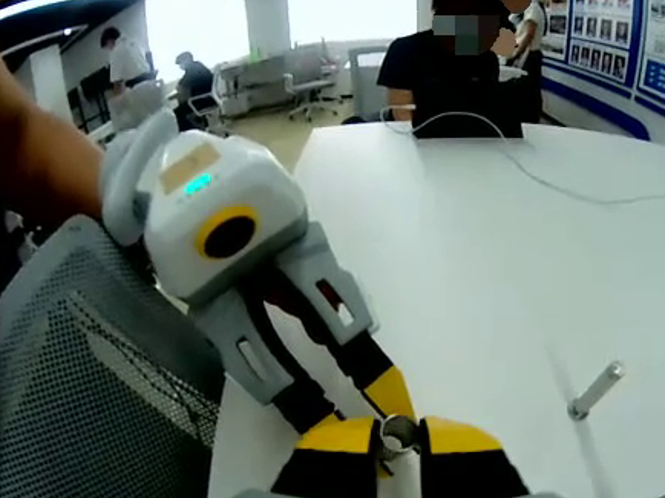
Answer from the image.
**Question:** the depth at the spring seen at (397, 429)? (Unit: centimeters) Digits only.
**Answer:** 11

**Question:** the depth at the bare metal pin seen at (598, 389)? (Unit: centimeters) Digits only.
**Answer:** 13

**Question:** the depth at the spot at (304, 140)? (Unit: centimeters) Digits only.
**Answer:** 299

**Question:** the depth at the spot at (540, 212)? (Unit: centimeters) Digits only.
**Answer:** 34

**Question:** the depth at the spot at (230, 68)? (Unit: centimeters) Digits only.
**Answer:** 385

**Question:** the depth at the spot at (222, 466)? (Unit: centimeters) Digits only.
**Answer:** 17

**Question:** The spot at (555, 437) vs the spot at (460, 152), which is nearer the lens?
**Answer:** spot at (555, 437)

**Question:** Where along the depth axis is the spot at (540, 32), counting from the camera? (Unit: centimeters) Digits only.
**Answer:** 151

